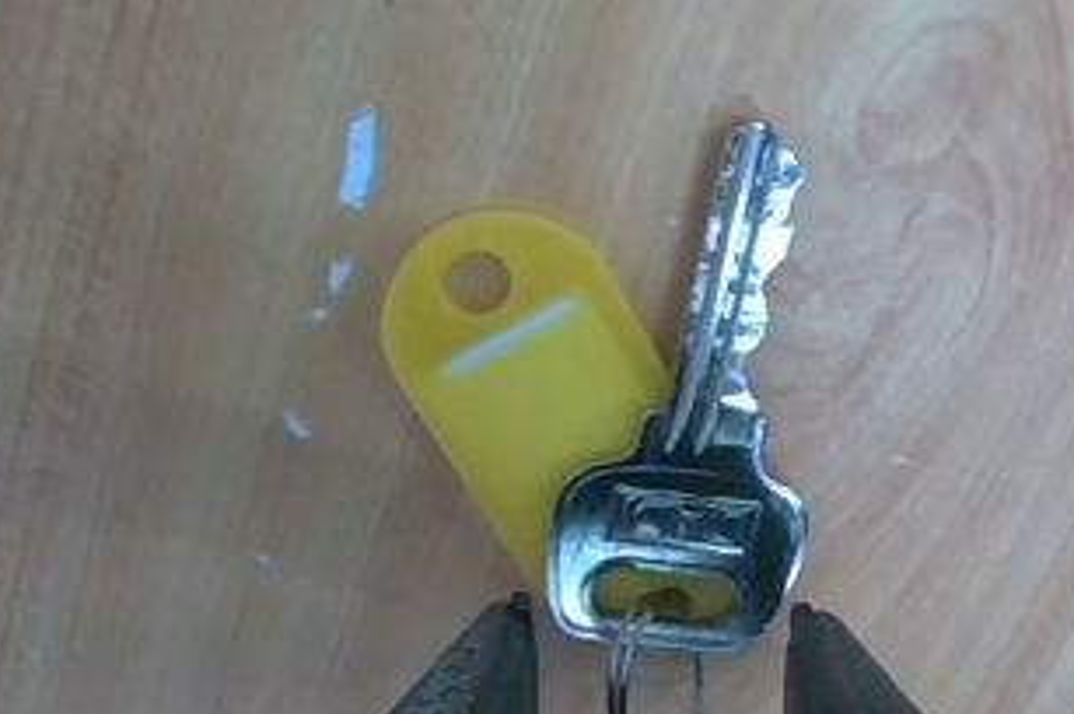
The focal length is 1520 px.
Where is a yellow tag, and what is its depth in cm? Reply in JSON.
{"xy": [530, 372], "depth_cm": 14.1}
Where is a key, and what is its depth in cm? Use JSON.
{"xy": [673, 565], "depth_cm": 14.6}
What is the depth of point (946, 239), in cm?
14.2
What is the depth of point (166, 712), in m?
0.15
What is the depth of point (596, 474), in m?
0.14
